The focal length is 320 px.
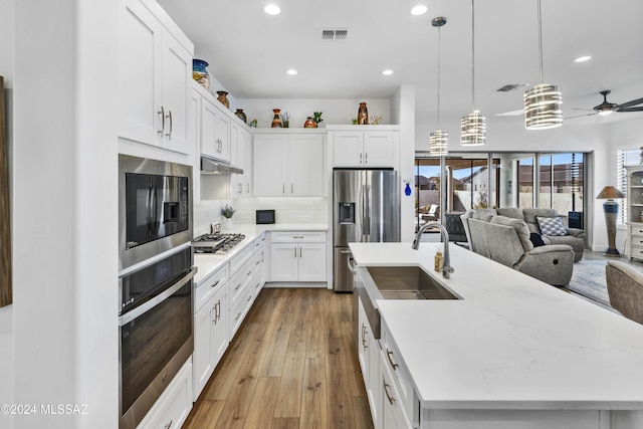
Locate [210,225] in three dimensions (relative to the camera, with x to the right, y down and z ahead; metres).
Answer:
(-1.38, 0.14, 3.99)

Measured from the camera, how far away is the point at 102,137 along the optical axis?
943mm

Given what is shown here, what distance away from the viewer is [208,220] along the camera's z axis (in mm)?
3967

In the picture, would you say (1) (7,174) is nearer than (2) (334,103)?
Yes

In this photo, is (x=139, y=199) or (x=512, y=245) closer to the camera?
(x=139, y=199)

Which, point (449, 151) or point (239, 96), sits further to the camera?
point (449, 151)

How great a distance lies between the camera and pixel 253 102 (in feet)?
16.8

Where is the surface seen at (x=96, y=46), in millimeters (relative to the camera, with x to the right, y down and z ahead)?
(-636, -475, 911)

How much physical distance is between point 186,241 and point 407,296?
1526mm

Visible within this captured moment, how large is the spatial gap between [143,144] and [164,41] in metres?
0.59

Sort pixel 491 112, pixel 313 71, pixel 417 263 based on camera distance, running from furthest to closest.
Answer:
pixel 491 112 → pixel 313 71 → pixel 417 263

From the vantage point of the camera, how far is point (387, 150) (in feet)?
15.0

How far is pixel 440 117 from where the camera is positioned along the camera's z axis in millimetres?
6500

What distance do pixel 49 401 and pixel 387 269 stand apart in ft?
6.32

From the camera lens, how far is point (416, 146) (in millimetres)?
7074

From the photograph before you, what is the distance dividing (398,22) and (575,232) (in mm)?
6135

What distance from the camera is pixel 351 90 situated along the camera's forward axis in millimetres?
4676

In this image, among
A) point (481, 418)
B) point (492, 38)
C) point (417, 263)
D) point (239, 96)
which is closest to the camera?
point (481, 418)

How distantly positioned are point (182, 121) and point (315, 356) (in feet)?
6.94

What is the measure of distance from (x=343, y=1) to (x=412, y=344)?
2.58 meters

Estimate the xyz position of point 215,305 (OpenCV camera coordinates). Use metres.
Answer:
(-0.77, 0.66, 2.33)

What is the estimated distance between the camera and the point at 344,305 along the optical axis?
13.1ft

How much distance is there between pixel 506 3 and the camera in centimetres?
258
